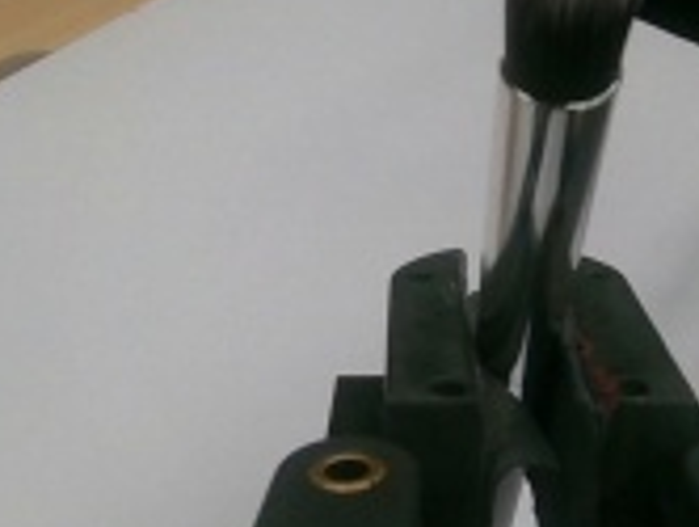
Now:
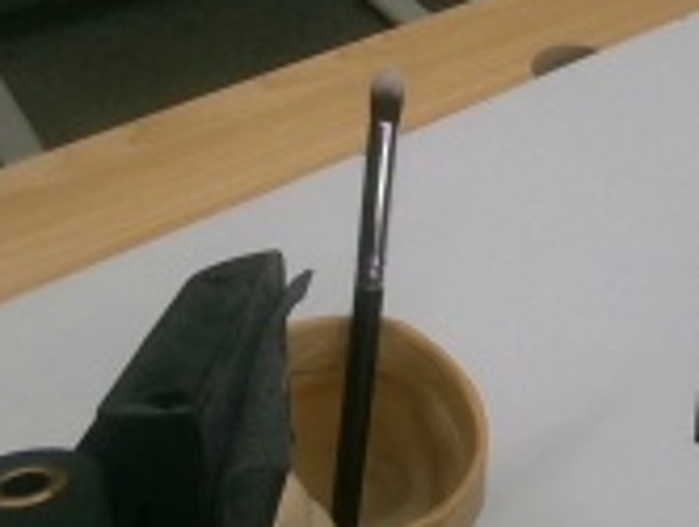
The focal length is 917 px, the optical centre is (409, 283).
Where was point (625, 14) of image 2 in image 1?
[88, 10]
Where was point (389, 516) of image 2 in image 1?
out of view
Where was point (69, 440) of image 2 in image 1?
out of view
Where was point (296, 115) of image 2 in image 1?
out of view
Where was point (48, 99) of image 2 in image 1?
out of view
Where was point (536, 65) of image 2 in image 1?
out of view
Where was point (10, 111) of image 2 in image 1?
out of view
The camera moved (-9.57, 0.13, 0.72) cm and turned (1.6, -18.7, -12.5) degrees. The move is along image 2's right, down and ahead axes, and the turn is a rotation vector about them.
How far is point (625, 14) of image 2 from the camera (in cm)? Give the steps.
Same point in image 1: (88, 10)
Lens distortion: small
With the camera's turn undone = (88, 10) rotated by (-1.6, 18.7, 12.5) degrees = (458, 22)
Shift in x = 458 - 625 = -167 px
Pixels from centre = 458 - 409 = 49 px
Depth = (focal length * move right - pixels from centre * move ahead) / shift = (917 * (-9.57) - 49 * 0.72) / (-167) = (-8775.69 - 35.28) / (-167) = -8810.97 / (-167) = 52.8 cm
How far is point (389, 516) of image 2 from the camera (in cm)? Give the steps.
Same point in image 1: out of view, so can't triangulate
Depth ≈ 27.4 cm
